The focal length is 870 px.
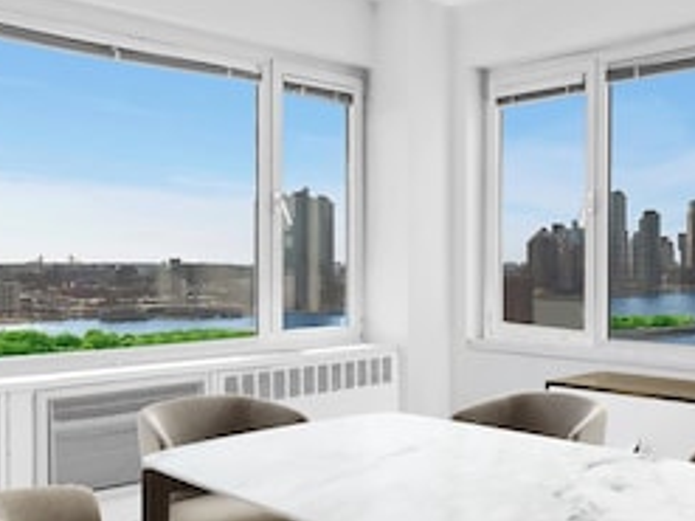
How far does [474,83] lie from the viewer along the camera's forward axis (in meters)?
4.86

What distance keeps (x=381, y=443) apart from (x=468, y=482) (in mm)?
470

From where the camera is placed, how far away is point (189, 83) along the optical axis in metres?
4.39

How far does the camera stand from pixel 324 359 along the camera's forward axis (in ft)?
14.4

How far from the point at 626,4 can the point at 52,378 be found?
9.79 feet

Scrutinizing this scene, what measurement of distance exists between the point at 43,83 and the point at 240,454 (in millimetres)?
2251

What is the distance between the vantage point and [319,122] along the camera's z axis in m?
4.85

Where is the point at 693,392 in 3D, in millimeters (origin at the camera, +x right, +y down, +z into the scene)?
(1418, 543, 3377)

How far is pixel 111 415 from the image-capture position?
378 cm

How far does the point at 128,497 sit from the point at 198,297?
1011 mm

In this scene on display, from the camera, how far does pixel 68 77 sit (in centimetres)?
405

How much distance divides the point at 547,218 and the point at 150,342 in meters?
2.09

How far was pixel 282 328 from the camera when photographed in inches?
183

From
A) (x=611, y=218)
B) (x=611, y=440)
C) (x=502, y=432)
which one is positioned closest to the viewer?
(x=502, y=432)

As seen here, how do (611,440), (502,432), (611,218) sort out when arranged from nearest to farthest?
1. (502,432)
2. (611,440)
3. (611,218)

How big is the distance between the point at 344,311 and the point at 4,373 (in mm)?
1758

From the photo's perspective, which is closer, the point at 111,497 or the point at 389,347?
the point at 111,497

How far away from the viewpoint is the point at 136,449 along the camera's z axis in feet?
12.6

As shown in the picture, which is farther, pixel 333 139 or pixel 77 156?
pixel 333 139

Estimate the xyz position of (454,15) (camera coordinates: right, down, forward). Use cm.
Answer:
(62, -138, 488)

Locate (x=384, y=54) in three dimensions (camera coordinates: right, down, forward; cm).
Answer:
(22, -113, 485)

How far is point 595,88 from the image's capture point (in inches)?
170
